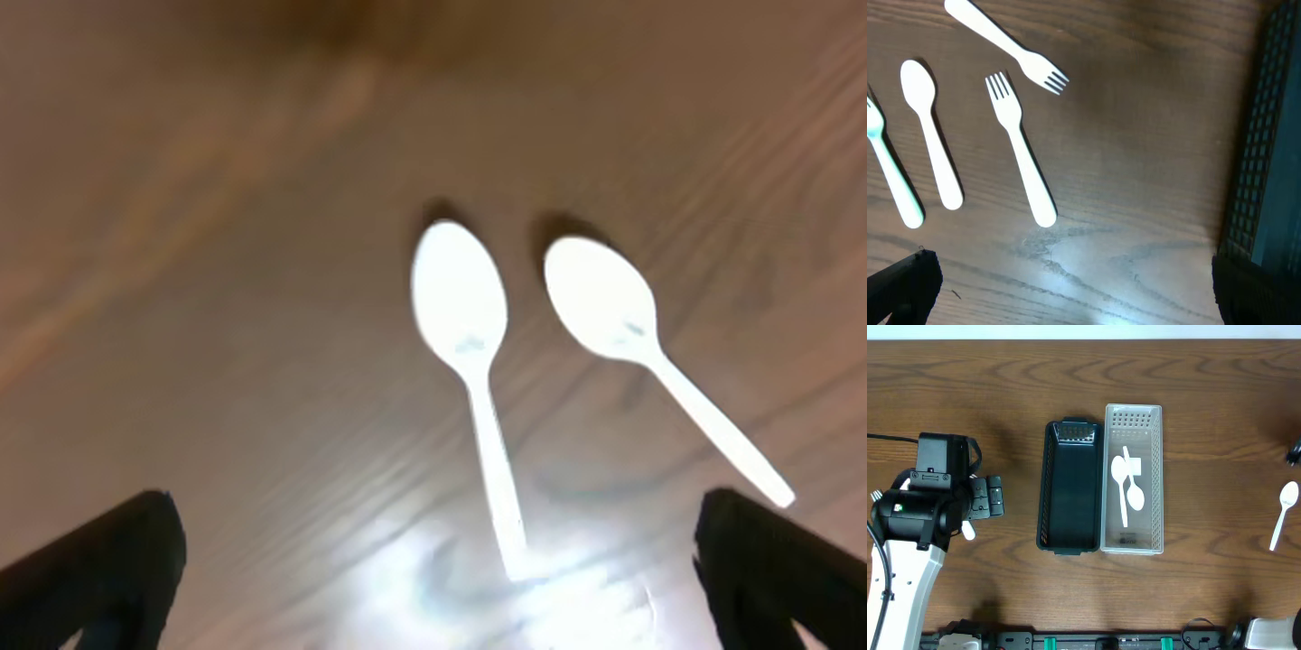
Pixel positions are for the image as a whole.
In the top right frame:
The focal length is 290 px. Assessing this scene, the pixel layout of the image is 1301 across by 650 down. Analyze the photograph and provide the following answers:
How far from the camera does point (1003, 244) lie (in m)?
0.303

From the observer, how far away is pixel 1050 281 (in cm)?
30.0

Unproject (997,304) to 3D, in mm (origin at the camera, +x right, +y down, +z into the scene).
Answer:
(-91, 150, 303)

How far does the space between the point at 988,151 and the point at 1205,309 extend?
0.270 meters

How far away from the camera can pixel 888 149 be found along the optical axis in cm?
30.7

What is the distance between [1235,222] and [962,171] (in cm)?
27.1

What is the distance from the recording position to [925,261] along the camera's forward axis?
3.44 inches

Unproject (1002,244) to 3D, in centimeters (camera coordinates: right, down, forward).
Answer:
(-8.6, 8.5, 30.3)

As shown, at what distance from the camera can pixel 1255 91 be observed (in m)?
0.277

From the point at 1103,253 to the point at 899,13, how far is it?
33.6 cm

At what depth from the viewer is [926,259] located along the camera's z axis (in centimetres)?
8.8

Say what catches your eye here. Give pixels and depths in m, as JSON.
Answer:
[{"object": "lone white plastic spoon", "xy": [930, 136], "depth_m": 0.303}]

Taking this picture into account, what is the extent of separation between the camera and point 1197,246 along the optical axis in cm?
29.3

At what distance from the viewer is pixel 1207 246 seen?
29.3 centimetres

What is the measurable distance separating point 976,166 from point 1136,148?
0.545 feet
